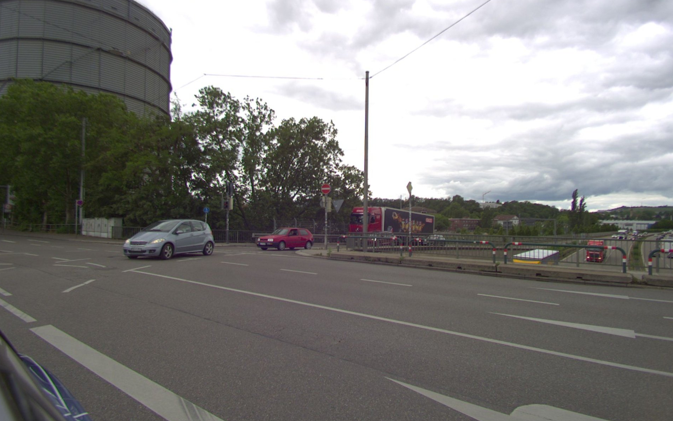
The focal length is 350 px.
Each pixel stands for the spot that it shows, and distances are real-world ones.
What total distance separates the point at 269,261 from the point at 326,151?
935 inches

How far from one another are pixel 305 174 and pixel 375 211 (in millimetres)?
7913

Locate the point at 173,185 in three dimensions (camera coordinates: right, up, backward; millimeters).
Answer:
(-13706, 2075, -29418)

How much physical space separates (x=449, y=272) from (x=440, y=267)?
0.83 meters

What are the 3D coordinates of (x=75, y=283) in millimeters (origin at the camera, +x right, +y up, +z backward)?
(-5903, -1598, -7919)

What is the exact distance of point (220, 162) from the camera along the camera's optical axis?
1174 inches

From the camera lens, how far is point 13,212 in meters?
41.8

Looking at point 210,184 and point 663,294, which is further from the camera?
point 210,184

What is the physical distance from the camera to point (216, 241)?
16.2 m

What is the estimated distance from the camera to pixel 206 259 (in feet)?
45.5

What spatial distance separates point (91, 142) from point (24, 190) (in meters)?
8.01

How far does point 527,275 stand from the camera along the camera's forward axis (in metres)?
10.8

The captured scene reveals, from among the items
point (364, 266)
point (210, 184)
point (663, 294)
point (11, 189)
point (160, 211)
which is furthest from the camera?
point (11, 189)

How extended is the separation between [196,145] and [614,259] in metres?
32.3

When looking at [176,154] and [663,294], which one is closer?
[663,294]

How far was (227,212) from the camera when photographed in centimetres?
3052

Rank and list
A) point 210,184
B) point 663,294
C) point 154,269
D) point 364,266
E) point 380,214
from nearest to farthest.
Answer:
point 663,294
point 154,269
point 364,266
point 210,184
point 380,214

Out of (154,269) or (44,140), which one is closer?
(154,269)

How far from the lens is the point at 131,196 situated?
2680cm

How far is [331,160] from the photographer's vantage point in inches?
1556

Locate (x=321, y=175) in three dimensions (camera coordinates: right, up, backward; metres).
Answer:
(-1.68, 3.65, -38.30)

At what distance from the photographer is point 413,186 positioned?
1613cm

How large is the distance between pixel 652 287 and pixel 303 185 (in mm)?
31064
